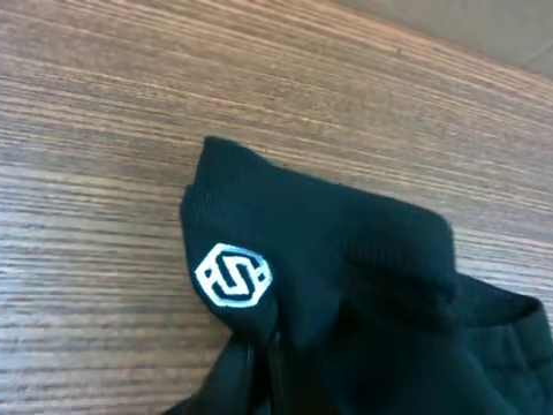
How much larger is the depth of point (202, 117) than that of point (202, 374)? Report lengths in mm. Leave out the unit. 23
Can you tell me whether point (302, 137) or the small white logo at (232, 278) is closer to the camera? small white logo at (232, 278)
What's the z-distance of point (396, 75) from the camera? Report lengths in mm. Leave out the unit. 161
I need the depth offset of point (426, 195) relative to point (173, 221), please. Report lengths in mm. Leave out the unit. 38
distance from camera to point (180, 224)? Report lengths in mm. Leave out the unit. 108
